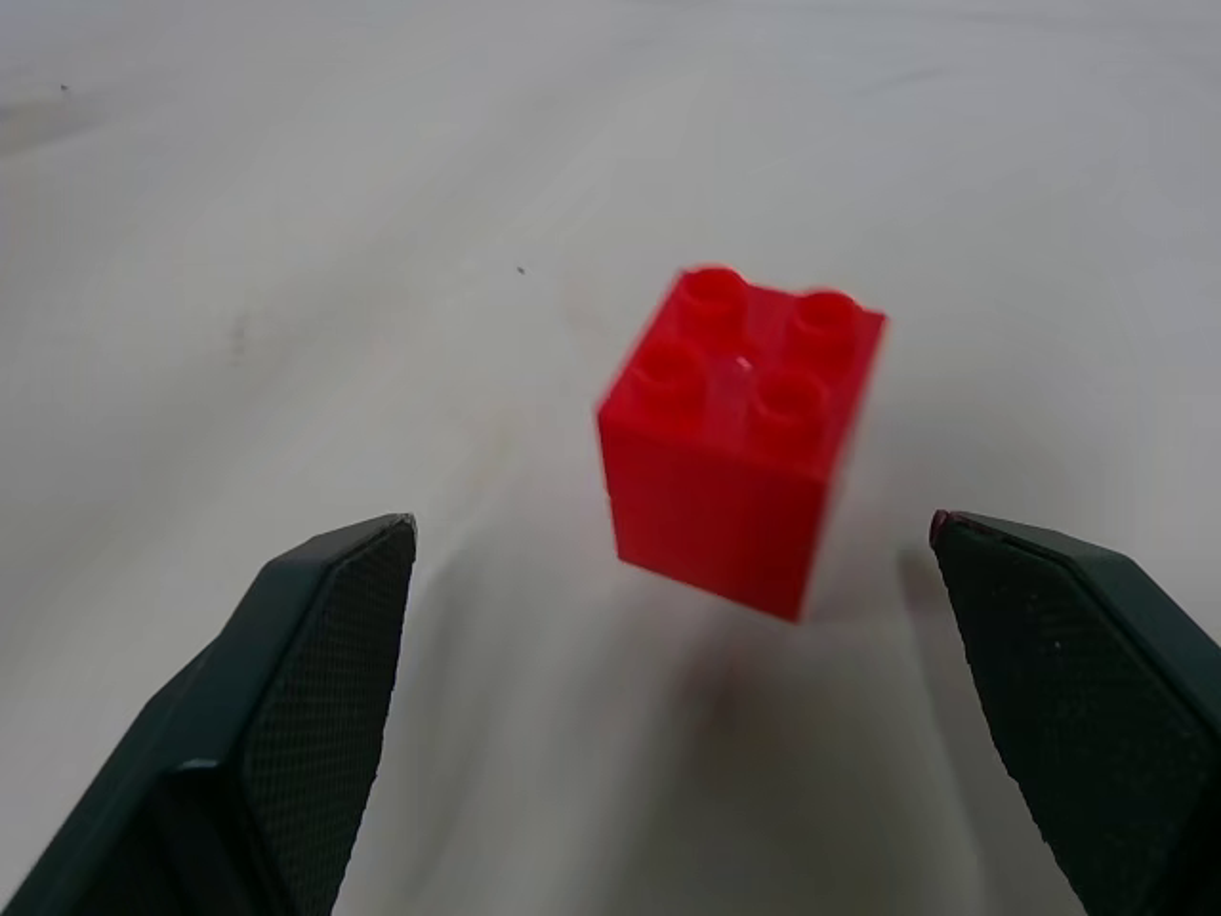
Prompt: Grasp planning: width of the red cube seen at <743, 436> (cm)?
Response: I'd say 3 centimeters.

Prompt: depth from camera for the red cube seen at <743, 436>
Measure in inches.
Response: The camera is 4 inches from the red cube seen at <743, 436>.

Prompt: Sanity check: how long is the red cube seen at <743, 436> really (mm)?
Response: Maybe 44 millimeters.

